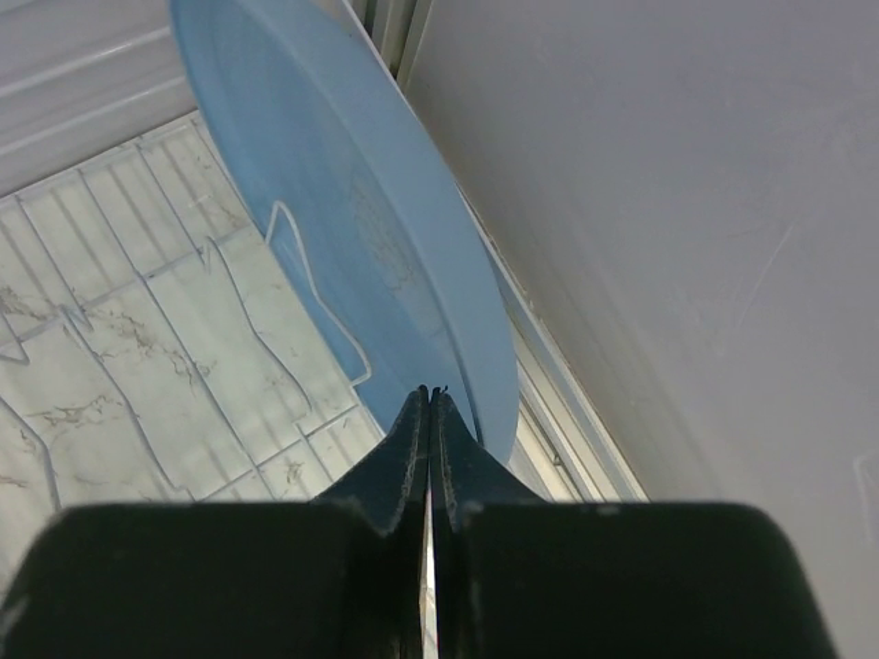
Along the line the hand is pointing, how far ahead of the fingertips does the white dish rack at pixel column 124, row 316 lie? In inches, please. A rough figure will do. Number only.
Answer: 4
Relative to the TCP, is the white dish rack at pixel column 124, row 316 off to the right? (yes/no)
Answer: No.
